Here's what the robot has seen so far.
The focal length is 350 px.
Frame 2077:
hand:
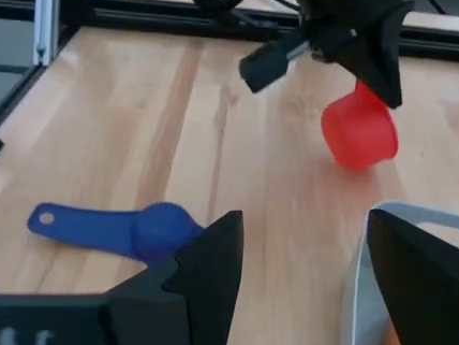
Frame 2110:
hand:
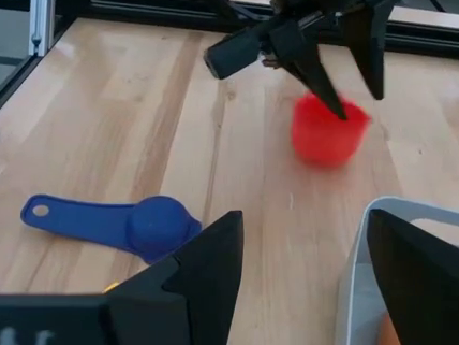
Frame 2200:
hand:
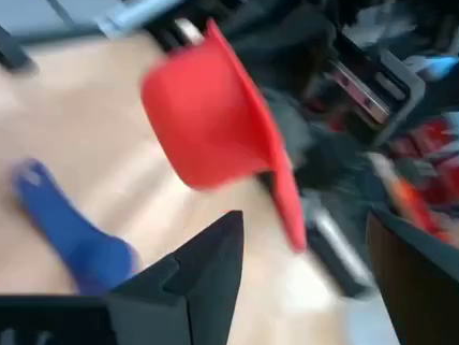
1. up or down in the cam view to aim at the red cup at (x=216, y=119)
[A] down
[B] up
[B] up
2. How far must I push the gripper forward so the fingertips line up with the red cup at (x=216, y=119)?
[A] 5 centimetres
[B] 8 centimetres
[A] 5 centimetres
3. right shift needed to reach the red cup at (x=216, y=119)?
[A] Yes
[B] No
[B] No
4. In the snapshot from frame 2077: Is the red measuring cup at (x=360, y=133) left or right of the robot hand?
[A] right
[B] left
[A] right
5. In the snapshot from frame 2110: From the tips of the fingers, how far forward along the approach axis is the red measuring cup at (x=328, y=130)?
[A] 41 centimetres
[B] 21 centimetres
[B] 21 centimetres
